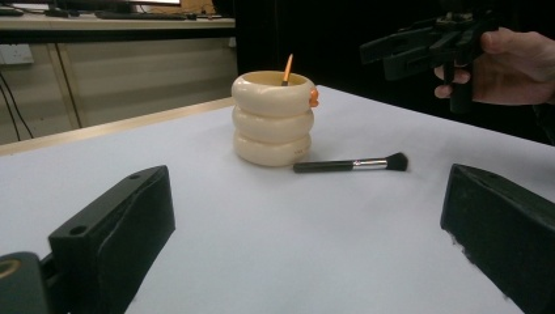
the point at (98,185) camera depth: 296 millimetres
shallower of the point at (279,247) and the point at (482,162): The point at (279,247)
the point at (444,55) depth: 277 millimetres
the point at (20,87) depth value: 1125 millimetres
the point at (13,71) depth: 1096 millimetres
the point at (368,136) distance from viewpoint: 452 millimetres
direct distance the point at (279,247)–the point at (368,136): 282 millimetres
